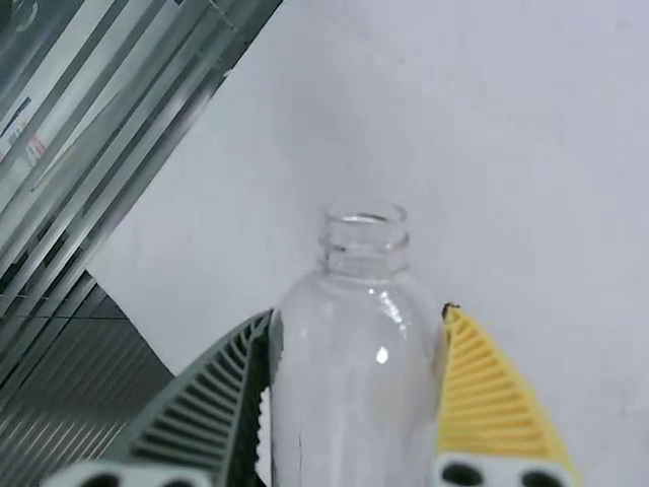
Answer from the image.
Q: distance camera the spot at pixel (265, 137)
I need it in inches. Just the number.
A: 13.9
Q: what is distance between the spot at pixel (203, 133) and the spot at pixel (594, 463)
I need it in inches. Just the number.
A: 13.6
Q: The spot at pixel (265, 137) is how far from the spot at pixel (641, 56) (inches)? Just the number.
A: 9.8
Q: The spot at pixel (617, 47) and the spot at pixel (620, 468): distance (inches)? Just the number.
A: 9.5
